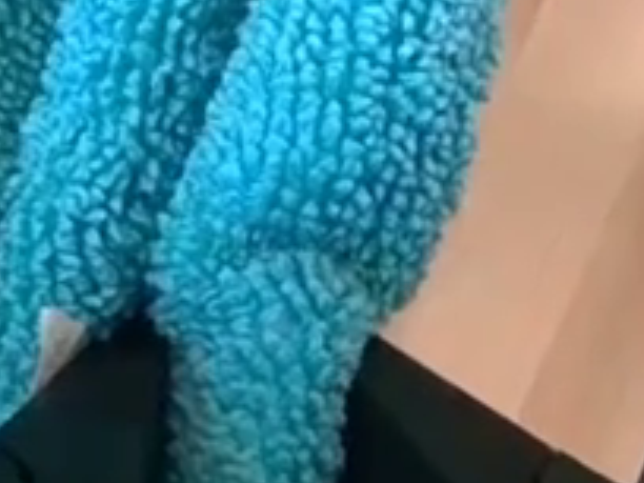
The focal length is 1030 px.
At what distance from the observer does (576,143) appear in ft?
0.59

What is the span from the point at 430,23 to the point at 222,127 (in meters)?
0.02

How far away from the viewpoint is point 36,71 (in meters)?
0.10

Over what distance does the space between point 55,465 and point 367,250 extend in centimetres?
3.9

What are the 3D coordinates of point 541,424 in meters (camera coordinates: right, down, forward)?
(0.037, 0.032, 0.187)

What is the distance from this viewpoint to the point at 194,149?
0.334ft

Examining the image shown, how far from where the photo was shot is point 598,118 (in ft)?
0.60

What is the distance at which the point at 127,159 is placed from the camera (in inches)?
3.93

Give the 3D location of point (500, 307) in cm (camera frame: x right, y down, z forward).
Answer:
(2.7, 1.0, 17.0)

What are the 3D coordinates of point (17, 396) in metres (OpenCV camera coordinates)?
(-0.030, 0.015, 0.097)

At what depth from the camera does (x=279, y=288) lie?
95mm

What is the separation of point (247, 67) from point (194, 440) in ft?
0.12

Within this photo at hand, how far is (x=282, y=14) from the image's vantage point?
0.10 metres

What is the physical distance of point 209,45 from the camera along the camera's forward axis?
104 mm

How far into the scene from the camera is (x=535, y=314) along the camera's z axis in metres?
0.18

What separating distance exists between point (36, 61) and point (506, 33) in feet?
0.27
